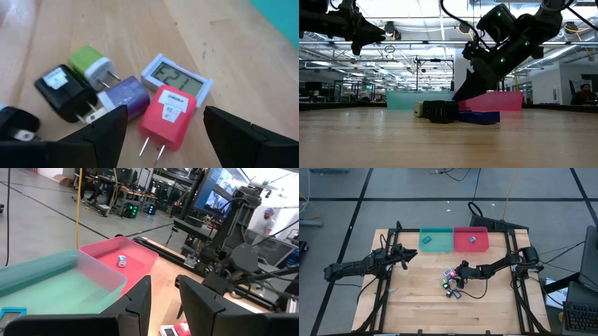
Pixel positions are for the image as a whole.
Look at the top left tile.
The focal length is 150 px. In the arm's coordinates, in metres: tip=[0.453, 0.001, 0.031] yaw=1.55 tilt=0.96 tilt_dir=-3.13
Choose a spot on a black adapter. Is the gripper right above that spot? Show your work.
Black adapter: at (16, 127)
Spot straight below the gripper: (164, 110)
Gap right in the picture: about -0.109 m
Gap up in the picture: about -0.011 m
Picture right, in the arm's axes = (cos(yaw), sin(yaw)) = (cos(1.55), sin(1.55)) = (0.021, 1.000)
Picture up, in the arm's axes = (-sin(yaw), cos(yaw)) = (-1.000, 0.021)
Move = gap right * picture right + gap up * picture up = -0.109 * (0.021, 1.000) + (-0.011) * (-1.000, 0.021) = (0.009, -0.109) m
New position = tip + move = (0.453, 0.001) + (0.009, -0.109) = (0.462, -0.108) m
Distance to move = sqrt(0.009^2 + (-0.109)^2) = 0.109 m
Lined up (within 0.02 m)? 0.109 >= 0.02, so no
